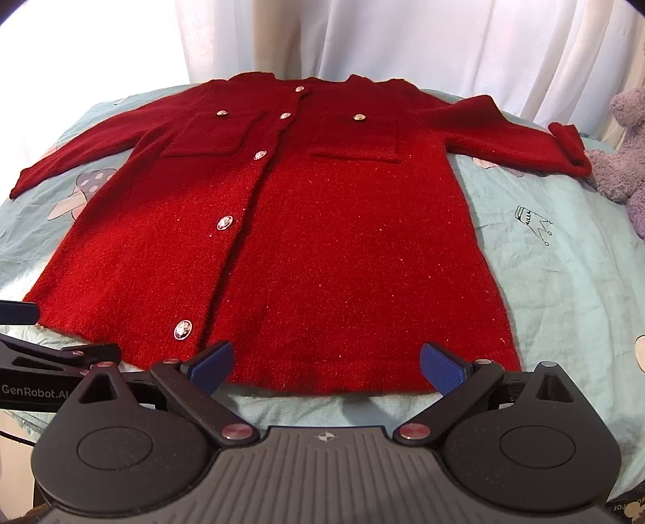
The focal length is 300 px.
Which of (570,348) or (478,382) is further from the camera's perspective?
(570,348)

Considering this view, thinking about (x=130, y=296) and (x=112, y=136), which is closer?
(x=130, y=296)

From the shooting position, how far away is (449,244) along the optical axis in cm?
24.2

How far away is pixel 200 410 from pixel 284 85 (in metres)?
0.541

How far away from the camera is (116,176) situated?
0.289 metres

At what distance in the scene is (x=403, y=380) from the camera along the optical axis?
176 mm

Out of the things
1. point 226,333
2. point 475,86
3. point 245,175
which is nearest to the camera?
point 226,333

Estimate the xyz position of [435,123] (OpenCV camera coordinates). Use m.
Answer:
(0.160, -0.224, 0.389)

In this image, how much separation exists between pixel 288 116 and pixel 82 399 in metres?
0.397

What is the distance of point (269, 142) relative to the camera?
0.322 m

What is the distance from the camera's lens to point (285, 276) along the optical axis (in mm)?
220

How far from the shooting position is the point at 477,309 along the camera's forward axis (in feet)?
0.672

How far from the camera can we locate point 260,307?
205mm

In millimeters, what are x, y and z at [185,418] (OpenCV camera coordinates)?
(-35, 35, 62)

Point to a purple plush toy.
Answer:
(619, 176)

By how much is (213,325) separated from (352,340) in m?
0.095

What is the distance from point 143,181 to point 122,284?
5.82 inches

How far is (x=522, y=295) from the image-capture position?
8.76 inches
